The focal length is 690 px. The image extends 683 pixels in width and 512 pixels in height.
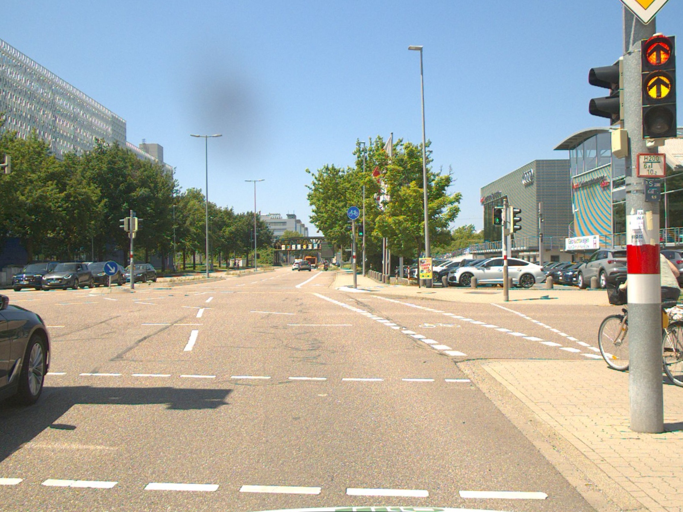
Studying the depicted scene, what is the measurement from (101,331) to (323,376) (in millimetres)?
6718

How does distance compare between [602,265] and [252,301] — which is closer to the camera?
[252,301]

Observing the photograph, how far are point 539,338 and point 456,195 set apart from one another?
2079 centimetres

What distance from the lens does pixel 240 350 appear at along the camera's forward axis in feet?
35.8

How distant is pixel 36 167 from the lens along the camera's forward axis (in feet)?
184

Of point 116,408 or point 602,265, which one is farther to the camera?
point 602,265

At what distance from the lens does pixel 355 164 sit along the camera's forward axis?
66.8 metres

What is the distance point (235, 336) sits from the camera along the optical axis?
12711mm

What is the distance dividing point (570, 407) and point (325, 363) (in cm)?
372

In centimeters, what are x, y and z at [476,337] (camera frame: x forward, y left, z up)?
(1257, -246, -142)

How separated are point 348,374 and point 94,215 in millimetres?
65107

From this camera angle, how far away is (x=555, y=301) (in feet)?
72.8

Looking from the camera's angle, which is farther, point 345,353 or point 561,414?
point 345,353

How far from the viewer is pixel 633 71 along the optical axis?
6027 millimetres

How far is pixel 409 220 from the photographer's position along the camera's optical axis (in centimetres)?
3311

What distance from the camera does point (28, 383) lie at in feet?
22.0

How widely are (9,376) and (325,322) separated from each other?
968cm

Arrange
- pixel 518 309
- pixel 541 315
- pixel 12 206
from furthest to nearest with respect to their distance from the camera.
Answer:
pixel 12 206 > pixel 518 309 > pixel 541 315

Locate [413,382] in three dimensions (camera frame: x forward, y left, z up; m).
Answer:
(8.21, -0.86, -1.44)

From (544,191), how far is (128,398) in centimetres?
7275

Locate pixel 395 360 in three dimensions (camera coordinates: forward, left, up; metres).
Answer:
(9.94, -0.78, -1.44)

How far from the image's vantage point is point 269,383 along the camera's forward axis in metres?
8.10

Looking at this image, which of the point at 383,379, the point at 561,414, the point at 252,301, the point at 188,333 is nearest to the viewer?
the point at 561,414
